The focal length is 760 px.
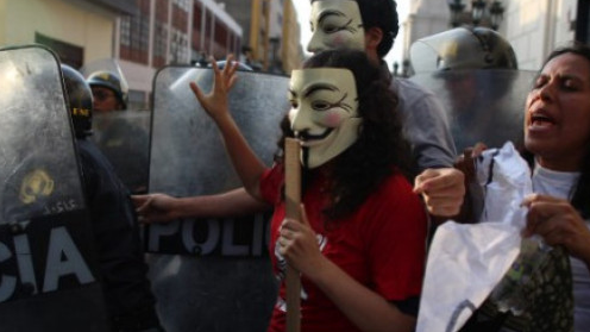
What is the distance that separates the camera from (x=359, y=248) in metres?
1.91

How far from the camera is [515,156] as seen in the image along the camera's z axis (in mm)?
1778

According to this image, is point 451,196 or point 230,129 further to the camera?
point 230,129

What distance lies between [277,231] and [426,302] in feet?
1.97

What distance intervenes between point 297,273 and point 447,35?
2402 millimetres

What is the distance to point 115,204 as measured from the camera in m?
2.25

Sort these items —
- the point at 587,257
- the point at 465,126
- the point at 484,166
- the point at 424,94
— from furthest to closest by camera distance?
the point at 465,126, the point at 424,94, the point at 484,166, the point at 587,257

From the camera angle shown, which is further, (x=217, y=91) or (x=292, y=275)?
(x=217, y=91)

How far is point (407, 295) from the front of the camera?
183 cm

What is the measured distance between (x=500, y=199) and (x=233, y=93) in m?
1.40

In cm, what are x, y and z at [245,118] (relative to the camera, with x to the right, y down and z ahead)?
(-19, -18, 289)

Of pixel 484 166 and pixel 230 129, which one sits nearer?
pixel 484 166

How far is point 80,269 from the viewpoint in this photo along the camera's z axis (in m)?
1.87

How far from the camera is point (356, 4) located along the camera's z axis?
2736 millimetres

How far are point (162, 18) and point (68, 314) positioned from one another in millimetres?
37619

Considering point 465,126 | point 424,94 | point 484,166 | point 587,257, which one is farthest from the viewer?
point 465,126

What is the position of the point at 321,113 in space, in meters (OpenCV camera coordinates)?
(0.07, -0.14, 2.05)

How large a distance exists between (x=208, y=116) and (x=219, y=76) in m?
0.28

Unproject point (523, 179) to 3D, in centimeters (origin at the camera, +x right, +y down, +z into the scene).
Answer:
(51, 3, 170)

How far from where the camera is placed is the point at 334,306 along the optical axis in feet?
6.47

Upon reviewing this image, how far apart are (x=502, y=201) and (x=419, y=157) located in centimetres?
67

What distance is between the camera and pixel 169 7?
3979cm

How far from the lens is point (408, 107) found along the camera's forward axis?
8.04ft
